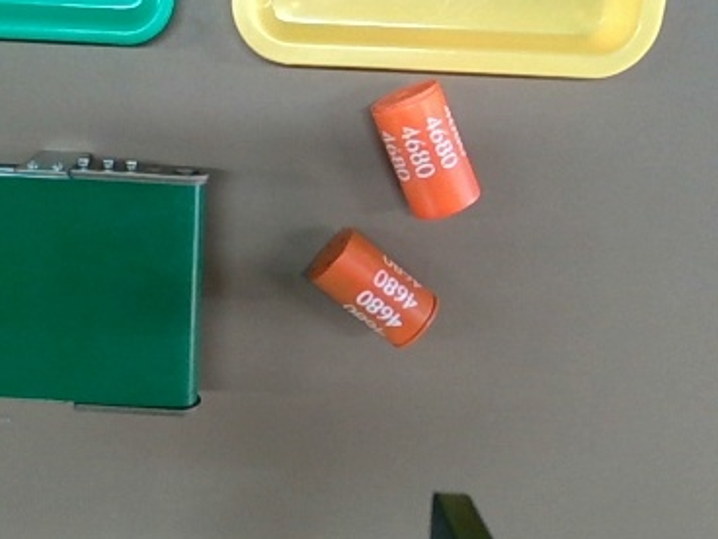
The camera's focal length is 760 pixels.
- Please report the distance between the lens and the point at [592, 84]. Give it in millimeters. Just the number.
= 518
- Camera-to-point at [334, 329] range in millimeters? Just the number.
= 559
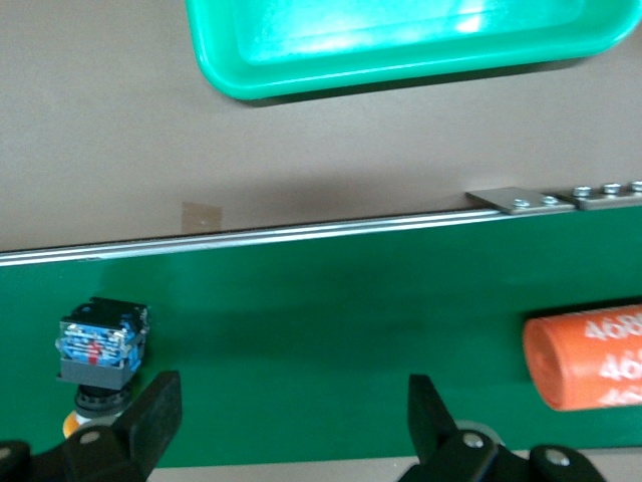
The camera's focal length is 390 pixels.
- Please report the distance between the lens and the point at [99, 75]. Give it in millimeters. Just the number.
= 256
- Camera-to-point at [120, 107] range in millimeters? Just the number.
= 262
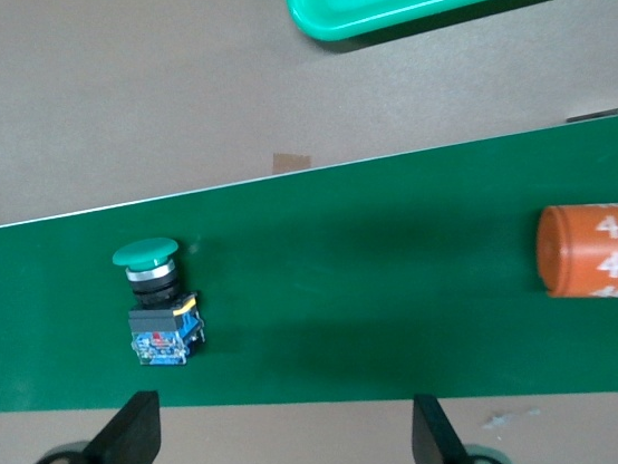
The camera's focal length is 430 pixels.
- Please report the distance between the lens and the point at [285, 291]. Give it in millimeters. Just the number.
= 267
- Camera-to-point at [563, 307] range in millimeters? Just the number.
= 228
